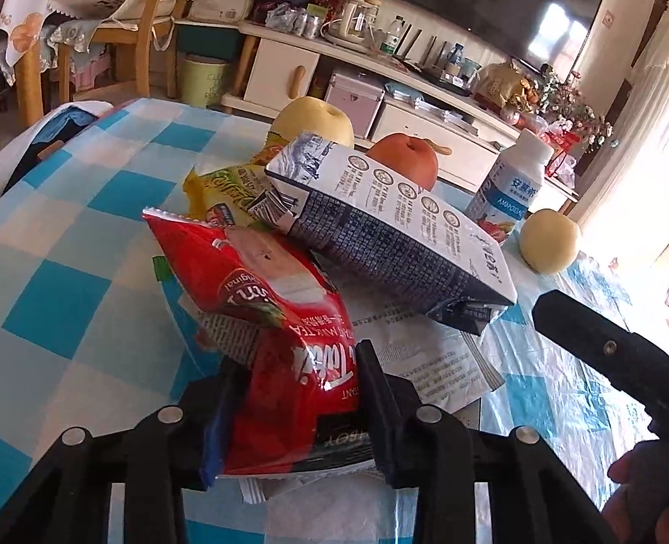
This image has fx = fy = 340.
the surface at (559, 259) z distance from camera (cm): 33.6
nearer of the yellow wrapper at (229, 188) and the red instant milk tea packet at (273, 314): red instant milk tea packet
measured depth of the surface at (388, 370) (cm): 14.3
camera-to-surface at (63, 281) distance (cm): 15.2
